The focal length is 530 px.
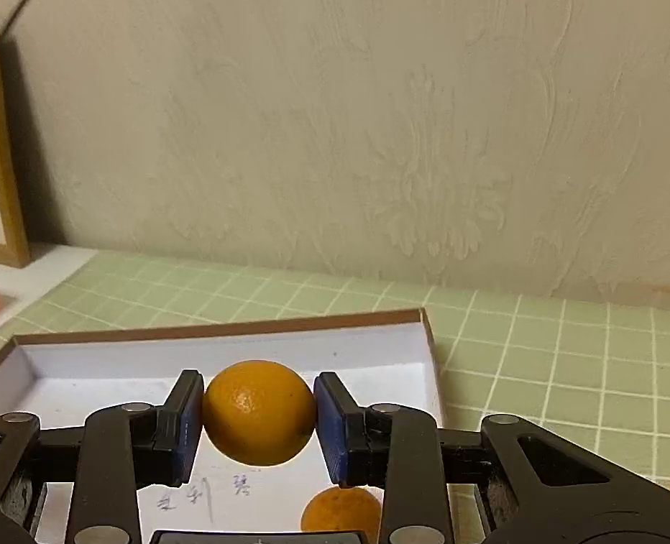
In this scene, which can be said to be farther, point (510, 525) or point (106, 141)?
point (106, 141)

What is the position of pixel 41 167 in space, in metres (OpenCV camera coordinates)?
(-0.411, -0.147, 0.671)

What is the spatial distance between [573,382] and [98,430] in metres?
0.324

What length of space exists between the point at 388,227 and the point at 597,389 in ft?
0.793

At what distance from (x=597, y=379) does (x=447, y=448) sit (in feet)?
0.953

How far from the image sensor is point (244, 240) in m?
0.570

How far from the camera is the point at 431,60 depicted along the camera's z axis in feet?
1.319

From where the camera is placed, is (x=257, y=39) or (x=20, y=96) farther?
(x=20, y=96)

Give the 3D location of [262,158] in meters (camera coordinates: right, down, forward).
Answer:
(-0.069, -0.110, 0.513)

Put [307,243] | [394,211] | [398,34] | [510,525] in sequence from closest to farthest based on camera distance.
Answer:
[510,525] < [398,34] < [394,211] < [307,243]

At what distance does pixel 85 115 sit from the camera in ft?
1.929

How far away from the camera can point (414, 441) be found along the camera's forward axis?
88 millimetres

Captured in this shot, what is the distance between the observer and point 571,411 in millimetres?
311

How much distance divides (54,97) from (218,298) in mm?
367

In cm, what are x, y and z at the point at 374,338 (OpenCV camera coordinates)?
(2.8, 4.5, 36.5)

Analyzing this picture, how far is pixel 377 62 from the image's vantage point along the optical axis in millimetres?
421

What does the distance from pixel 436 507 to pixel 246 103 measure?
1.561 ft

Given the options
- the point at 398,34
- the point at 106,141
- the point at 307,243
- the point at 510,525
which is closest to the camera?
the point at 510,525

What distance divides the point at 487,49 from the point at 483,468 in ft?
1.203

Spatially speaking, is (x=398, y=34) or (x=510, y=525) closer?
(x=510, y=525)

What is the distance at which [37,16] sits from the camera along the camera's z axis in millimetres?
548

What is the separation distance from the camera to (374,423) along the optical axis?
0.102 m

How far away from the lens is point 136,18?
1.616 ft
